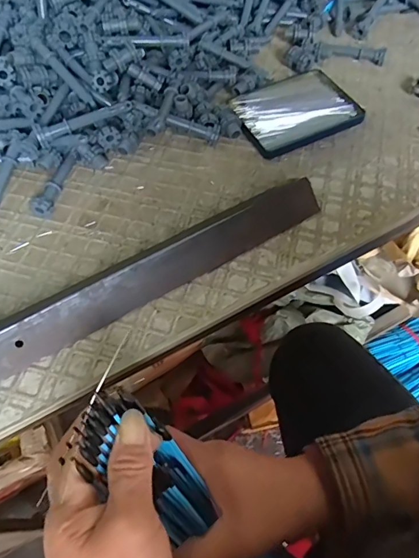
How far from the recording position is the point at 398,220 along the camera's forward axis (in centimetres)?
38.8

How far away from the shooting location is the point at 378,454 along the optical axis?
0.968 feet

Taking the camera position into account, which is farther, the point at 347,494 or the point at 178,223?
the point at 178,223

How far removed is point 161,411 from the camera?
105.5cm

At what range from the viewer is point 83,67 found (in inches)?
16.61

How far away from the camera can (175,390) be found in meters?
1.05

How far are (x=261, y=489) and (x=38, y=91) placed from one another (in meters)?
0.41

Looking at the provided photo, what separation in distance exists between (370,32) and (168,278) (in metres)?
0.43

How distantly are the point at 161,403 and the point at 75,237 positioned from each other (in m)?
0.74

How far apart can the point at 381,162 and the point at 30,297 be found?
1.188 feet

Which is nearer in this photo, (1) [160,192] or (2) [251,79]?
(1) [160,192]

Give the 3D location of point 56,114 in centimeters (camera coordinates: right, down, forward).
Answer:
(-15.8, -17.3, 42.0)

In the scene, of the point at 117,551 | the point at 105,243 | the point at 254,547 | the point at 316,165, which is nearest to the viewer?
the point at 117,551

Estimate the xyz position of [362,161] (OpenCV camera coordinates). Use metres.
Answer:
(0.160, -0.124, 0.423)

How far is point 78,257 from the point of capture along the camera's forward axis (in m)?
0.37

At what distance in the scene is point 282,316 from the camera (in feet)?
3.31

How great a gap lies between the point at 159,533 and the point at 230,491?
79 millimetres

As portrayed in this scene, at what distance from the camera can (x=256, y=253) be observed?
37.1cm

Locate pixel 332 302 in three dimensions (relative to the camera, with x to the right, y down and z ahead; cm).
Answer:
(28.3, 5.0, 95.5)

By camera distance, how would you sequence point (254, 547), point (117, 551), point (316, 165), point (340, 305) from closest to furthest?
1. point (117, 551)
2. point (254, 547)
3. point (316, 165)
4. point (340, 305)

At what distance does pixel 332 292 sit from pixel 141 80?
2.221ft

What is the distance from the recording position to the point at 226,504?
0.28 metres

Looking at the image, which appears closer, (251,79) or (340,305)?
(251,79)
